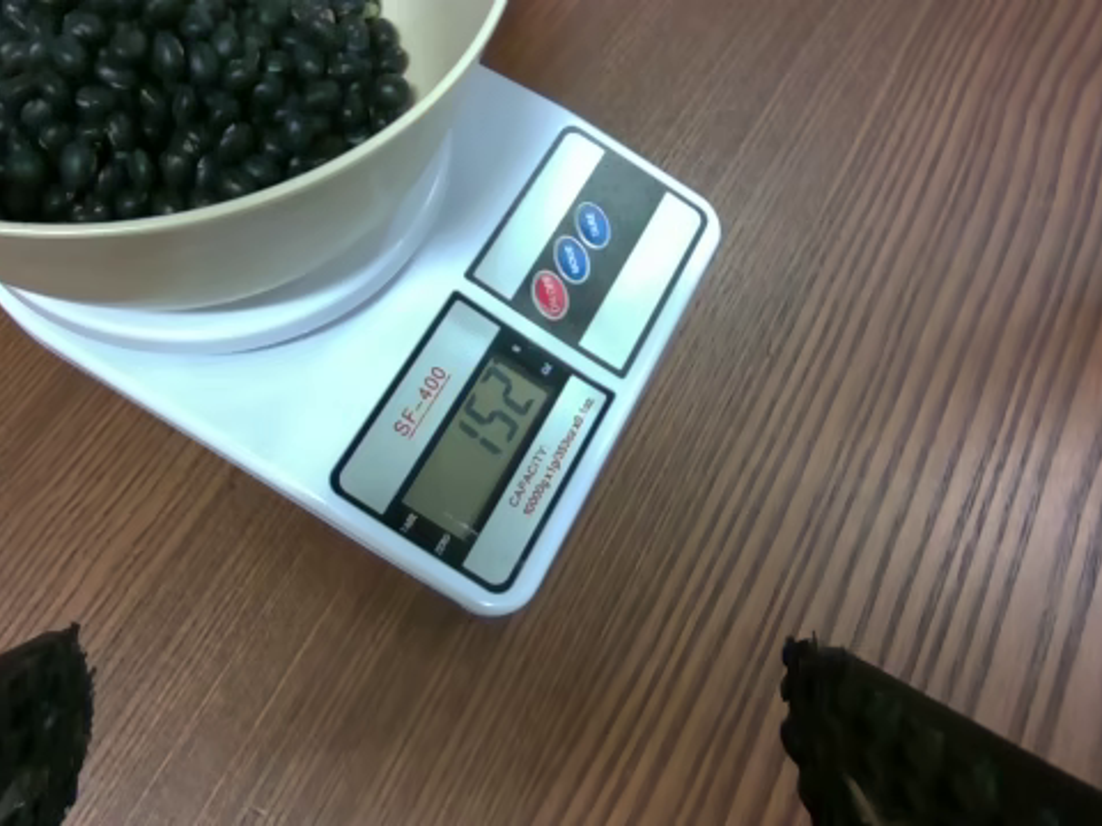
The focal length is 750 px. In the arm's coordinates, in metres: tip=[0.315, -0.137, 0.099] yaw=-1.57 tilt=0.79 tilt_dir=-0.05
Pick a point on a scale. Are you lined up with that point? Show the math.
Scale: pixel (618, 326)
Going straight down, the gripper lands at: (428, 677)
Offset right in the picture: about 0.055 m
Offset up in the picture: about 0.101 m
Picture right, in the arm's axes = (cos(yaw), sin(yaw)) = (cos(-1.57), sin(-1.57)) = (0.001, -1.000)
Picture up, in the arm's axes = (-sin(yaw), cos(yaw)) = (1.000, 0.001)
Move = offset right * picture right + offset up * picture up = 0.055 * (0.001, -1.000) + 0.101 * (1.000, 0.001) = (0.101, -0.055) m
Target = tip + move = (0.315, -0.137) + (0.101, -0.055) = (0.416, -0.192) m
Length of the move = sqrt(0.101^2 + (-0.055)^2) = 0.115 m
Lined up (within 0.02 m)? 0.115 >= 0.02, so no
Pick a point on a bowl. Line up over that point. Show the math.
Bowl: pixel (295, 209)
Going straight down, the gripper lands at: (428, 677)
Offset right in the picture: about -0.028 m
Offset up in the picture: about 0.080 m
Picture right, in the arm's axes = (cos(yaw), sin(yaw)) = (cos(-1.57), sin(-1.57)) = (0.001, -1.000)
Picture up, in the arm's axes = (-sin(yaw), cos(yaw)) = (1.000, 0.001)
Move = offset right * picture right + offset up * picture up = -0.028 * (0.001, -1.000) + 0.080 * (1.000, 0.001) = (0.080, 0.028) m
Target = tip + move = (0.315, -0.137) + (0.080, 0.028) = (0.395, -0.109) m
Length of the move = sqrt(0.080^2 + 0.028^2) = 0.085 m
Lined up before moving (within 0.02 m)? 0.085 >= 0.02, so no
